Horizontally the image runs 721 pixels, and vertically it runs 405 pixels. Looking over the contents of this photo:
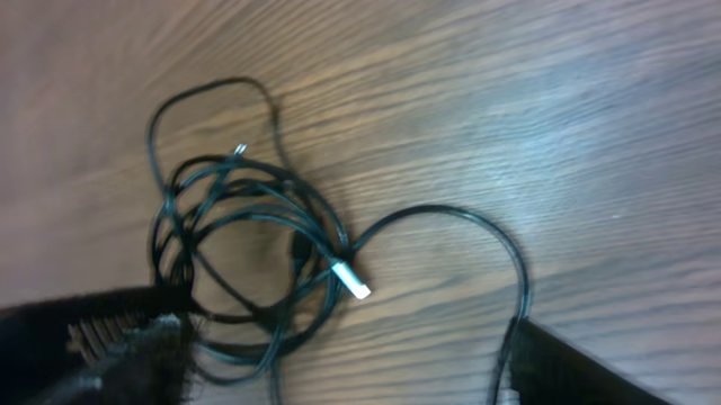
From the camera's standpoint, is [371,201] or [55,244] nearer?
[371,201]

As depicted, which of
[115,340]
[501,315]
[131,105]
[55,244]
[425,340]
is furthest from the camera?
[55,244]

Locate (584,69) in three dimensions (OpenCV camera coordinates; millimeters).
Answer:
(124, -72, 198)

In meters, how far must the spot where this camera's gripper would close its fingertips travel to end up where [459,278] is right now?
0.145

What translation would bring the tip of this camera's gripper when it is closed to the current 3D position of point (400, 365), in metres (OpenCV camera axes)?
(0.028, 0.074, 0.146)

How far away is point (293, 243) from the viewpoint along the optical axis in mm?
281

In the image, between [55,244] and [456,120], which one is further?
[55,244]

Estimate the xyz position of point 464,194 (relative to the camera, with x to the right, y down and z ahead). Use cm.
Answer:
(6.6, -0.4, 22.5)

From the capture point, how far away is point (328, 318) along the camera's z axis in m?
0.265

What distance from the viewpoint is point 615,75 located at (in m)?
0.191

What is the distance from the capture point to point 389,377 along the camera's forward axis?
244mm

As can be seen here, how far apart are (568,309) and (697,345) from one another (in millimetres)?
55

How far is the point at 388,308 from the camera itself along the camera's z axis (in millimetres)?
246

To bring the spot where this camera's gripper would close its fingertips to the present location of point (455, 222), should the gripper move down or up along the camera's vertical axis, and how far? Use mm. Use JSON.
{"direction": "up", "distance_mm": 21}

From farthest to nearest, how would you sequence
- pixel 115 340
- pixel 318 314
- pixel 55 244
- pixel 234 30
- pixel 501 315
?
1. pixel 55 244
2. pixel 234 30
3. pixel 318 314
4. pixel 501 315
5. pixel 115 340

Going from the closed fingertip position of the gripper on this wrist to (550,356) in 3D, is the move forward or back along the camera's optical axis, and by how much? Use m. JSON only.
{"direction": "back", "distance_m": 0.023}

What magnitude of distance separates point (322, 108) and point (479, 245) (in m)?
0.148

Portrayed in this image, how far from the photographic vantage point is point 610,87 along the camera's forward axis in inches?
7.58

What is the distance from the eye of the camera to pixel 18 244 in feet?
1.584

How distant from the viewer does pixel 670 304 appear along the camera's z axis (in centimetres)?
17.9

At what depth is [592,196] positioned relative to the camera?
195mm

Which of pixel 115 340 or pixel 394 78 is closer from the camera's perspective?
pixel 115 340

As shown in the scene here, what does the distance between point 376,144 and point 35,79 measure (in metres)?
0.504

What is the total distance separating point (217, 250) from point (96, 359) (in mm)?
160

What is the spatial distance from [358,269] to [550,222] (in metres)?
0.125

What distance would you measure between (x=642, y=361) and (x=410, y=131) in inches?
7.00

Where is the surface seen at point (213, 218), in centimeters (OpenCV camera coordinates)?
(-12.6, 1.6, 31.9)
